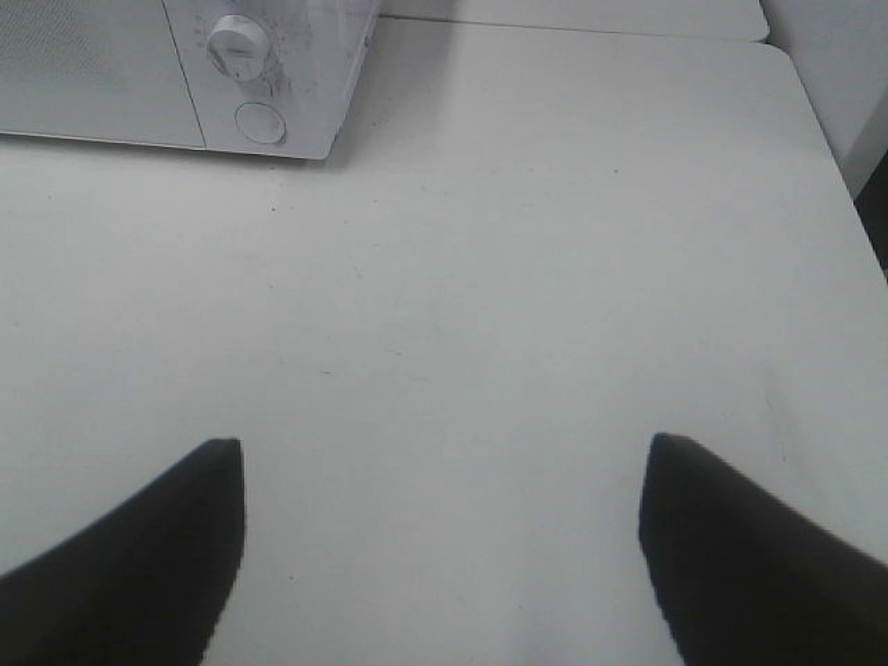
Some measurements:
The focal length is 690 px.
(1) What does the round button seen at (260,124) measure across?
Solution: That'd be about 3.5 cm.
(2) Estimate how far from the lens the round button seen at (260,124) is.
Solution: Maybe 50.2 cm.
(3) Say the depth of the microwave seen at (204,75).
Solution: It's roughly 47.5 cm from the lens.
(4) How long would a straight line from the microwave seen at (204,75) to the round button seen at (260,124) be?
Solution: Approximately 4.8 cm.
